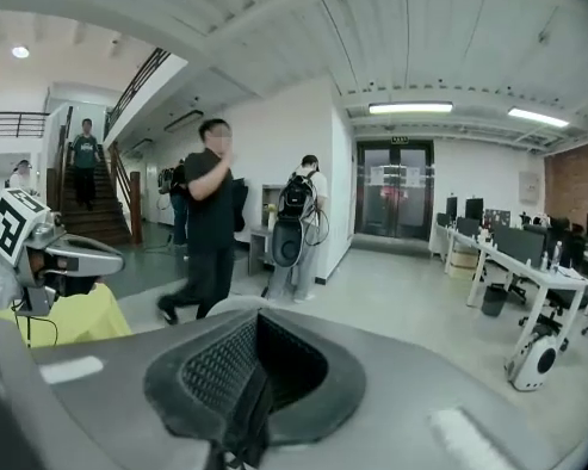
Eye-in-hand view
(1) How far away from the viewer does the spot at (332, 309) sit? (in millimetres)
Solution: 1896 millimetres from the camera.
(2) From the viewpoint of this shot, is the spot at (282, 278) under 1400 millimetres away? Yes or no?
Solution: no
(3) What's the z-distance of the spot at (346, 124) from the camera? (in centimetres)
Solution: It's 278.3 centimetres away.
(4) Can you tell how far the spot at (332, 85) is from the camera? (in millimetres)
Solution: I'd say 1955 millimetres.
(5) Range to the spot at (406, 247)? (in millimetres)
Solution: It's roughly 4102 millimetres from the lens.
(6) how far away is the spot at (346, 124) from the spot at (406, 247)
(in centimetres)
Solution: They're about 309.3 centimetres apart.
